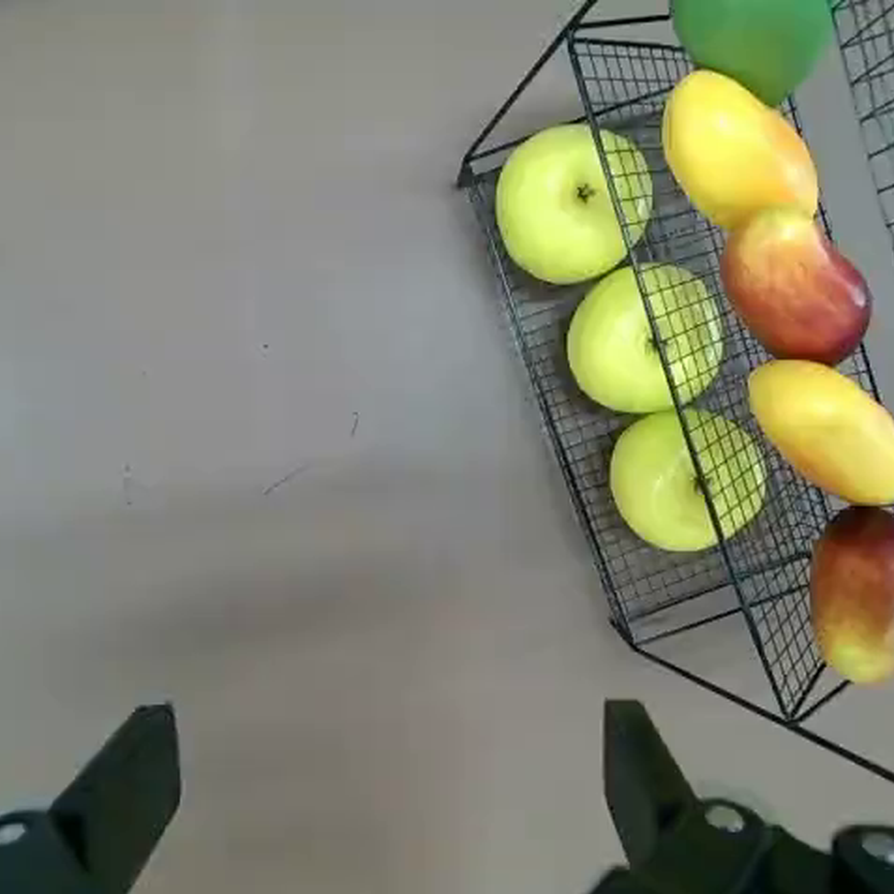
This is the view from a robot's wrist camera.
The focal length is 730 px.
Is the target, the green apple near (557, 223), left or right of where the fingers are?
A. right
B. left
A. right
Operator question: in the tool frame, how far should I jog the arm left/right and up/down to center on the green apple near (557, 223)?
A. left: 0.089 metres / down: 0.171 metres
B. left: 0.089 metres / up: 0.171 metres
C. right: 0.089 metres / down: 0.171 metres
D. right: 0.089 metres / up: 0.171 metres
D. right: 0.089 metres / up: 0.171 metres
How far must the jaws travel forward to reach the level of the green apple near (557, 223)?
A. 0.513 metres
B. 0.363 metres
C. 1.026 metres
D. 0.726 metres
B. 0.363 metres
